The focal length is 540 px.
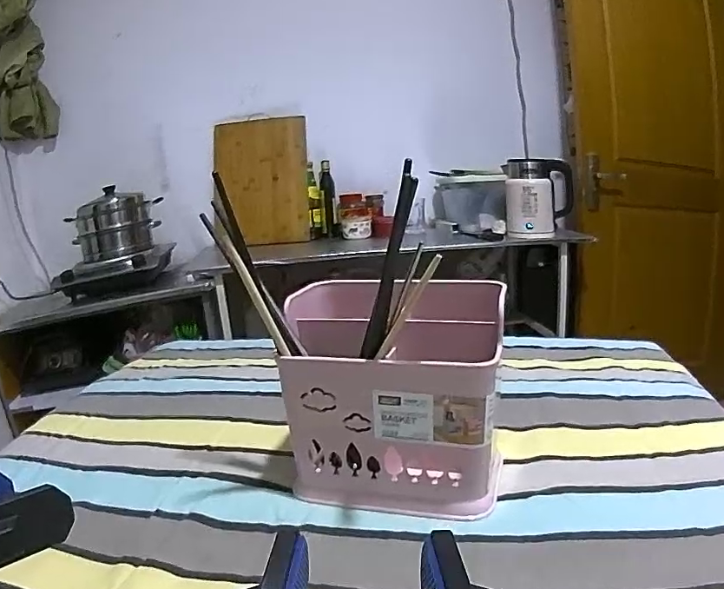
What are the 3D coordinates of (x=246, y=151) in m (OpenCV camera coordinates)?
(-0.378, -0.491, 1.731)

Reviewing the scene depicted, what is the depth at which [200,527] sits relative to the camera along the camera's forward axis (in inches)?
12.90

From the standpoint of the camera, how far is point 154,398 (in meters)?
0.554

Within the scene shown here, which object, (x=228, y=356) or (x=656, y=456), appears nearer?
(x=656, y=456)

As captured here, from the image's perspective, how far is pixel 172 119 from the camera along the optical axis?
1.704 meters

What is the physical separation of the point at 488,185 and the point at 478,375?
4.781 ft

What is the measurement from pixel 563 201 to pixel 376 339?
1.346 meters

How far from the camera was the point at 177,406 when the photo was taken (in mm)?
528

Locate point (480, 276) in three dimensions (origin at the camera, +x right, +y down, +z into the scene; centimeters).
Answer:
(39.0, -6.6, 174.9)

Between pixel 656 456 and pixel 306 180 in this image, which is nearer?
pixel 656 456

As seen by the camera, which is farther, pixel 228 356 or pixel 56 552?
pixel 228 356

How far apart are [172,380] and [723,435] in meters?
0.588

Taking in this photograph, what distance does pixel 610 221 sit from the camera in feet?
5.343

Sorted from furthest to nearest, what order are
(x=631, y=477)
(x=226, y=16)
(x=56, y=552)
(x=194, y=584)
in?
1. (x=226, y=16)
2. (x=631, y=477)
3. (x=56, y=552)
4. (x=194, y=584)

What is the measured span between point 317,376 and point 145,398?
0.314 meters

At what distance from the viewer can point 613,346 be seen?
2.166 ft

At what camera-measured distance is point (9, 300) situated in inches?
57.18

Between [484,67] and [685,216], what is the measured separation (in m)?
0.891

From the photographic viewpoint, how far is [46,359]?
1436 mm

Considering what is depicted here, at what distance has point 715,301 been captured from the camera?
177.6 cm

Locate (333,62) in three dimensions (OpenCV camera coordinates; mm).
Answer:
(-95, -817, 1747)

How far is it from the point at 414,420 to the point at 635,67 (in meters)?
1.745

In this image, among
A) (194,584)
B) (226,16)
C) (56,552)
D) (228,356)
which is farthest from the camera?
(226,16)
